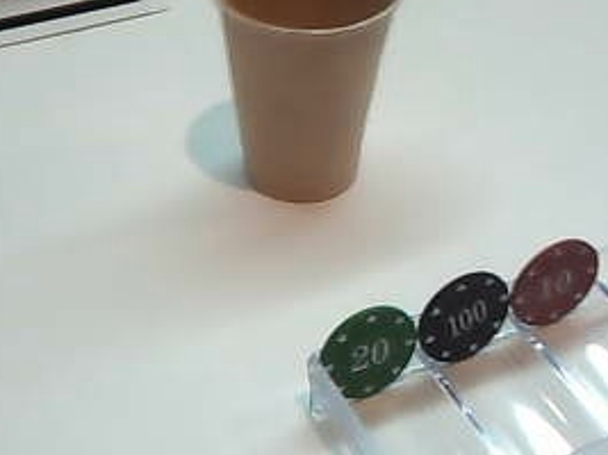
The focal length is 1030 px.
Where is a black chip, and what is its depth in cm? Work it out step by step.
Position in the image: (463, 319)
Edges: (425, 354), (499, 280)
Span in pixels = √((499 − 425)² + (354 − 280)²) = 105 px
Real span ≈ 3.8 cm
Depth = focal length × real span / span in pixels = 1030 × 3.8 / 105 = 37.3 cm
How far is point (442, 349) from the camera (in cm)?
37.6
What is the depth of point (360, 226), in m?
0.45
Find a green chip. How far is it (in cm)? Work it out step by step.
Position in the image: (365, 353)
Edges: (336, 382), (403, 315)
Span in pixels = √((403 − 336)² + (382 − 315)²) = 95 px
Real span ≈ 3.3 cm
Depth = focal length × real span / span in pixels = 1030 × 3.3 / 95 = 35.8 cm
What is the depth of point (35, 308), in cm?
40.8
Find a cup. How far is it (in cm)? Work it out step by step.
Position in the image: (306, 7)
Edges: (234, 84), (378, 61)
Span in pixels = √((378 − 234)² + (84 − 61)²) = 146 px
Real span ≈ 5.9 cm
Depth = focal length × real span / span in pixels = 1030 × 5.9 / 146 = 41.6 cm
